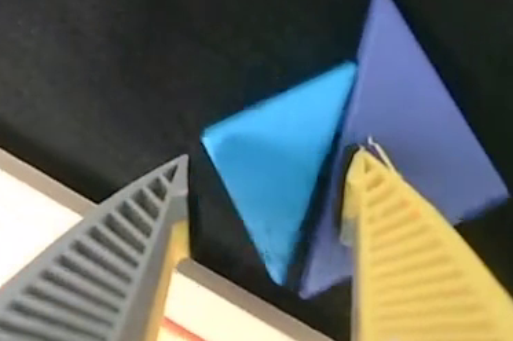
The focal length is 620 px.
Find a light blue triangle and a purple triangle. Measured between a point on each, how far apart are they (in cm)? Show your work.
Light blue triangle: pixel (266, 150), depth ≈ 12.3 cm
Purple triangle: pixel (400, 105), depth ≈ 12.0 cm
Gap in the image plane ≈ 2.7 cm
Depth gap = 12.3 - 12.0 = 0.3 cm
Straight-line distance = √(gap in the image plane² + depth gap²) = √(2.7² + 0.3²) = 2.7 cm
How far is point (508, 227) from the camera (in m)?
0.127
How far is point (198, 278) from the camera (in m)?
0.131
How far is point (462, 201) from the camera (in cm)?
12.1
